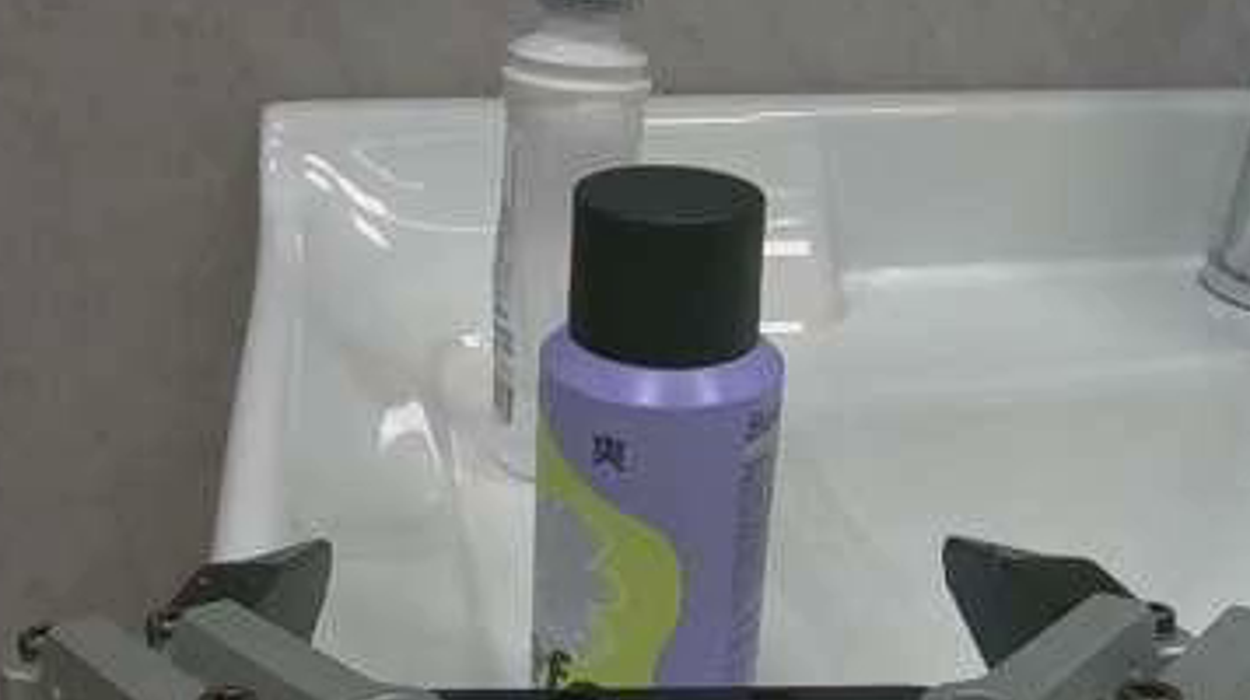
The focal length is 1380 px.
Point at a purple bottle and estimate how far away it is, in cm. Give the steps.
Position in the image: (656, 446)
Edge pixels: (536, 424), (778, 429)
Size in the image = √((778 − 536)² + (429 − 424)²) = 242 px
True size ≈ 4.2 cm
Depth = focal length × true size ÷ size in the image = 1380 × 4.2 ÷ 242 = 24.0 cm
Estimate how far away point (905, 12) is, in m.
0.55
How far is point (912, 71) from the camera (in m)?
0.56
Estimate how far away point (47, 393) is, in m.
0.55
